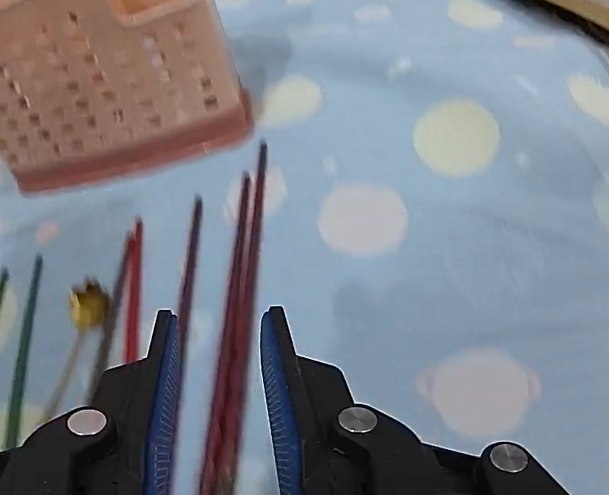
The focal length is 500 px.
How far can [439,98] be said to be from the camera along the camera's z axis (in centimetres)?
29.8

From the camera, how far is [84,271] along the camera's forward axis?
0.28 meters

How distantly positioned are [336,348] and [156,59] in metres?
0.19

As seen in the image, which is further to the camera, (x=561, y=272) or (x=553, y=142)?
(x=553, y=142)

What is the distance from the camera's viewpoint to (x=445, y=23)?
366 millimetres

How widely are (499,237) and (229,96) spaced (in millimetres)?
181

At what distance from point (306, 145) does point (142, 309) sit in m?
0.14

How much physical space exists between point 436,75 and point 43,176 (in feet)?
0.92

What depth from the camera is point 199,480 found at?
0.635 ft

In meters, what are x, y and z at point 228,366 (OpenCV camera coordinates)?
(-0.034, 0.055, 0.225)

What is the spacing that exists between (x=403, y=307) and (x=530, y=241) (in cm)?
7.5

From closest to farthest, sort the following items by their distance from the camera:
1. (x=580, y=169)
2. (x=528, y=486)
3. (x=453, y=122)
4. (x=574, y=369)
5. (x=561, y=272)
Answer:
(x=528, y=486) < (x=574, y=369) < (x=561, y=272) < (x=580, y=169) < (x=453, y=122)

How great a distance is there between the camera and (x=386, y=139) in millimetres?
294

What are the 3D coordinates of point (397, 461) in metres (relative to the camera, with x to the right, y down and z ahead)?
(0.015, 0.033, 0.072)

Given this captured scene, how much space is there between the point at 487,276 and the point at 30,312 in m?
0.25

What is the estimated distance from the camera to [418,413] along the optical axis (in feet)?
0.65

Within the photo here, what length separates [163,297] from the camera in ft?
0.84

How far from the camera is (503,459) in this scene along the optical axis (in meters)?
0.07

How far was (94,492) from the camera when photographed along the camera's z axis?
0.07 meters

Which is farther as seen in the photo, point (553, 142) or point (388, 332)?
point (553, 142)

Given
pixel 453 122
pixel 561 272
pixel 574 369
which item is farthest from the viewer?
pixel 453 122

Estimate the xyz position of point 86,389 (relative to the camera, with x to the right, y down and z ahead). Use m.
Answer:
(-0.107, 0.074, 0.228)

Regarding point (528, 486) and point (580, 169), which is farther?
point (580, 169)
